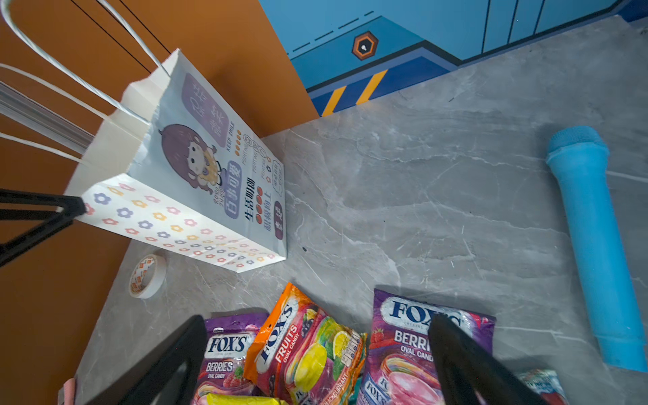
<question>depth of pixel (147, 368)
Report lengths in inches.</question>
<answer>Approximately 3 in.</answer>
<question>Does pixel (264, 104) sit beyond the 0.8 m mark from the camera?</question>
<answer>Nope.</answer>
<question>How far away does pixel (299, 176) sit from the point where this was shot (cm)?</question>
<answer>Approximately 49 cm.</answer>
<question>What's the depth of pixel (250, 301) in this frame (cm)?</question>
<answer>Approximately 41 cm.</answer>
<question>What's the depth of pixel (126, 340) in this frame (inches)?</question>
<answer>Approximately 19 in.</answer>
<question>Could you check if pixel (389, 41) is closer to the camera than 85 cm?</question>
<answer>Yep.</answer>
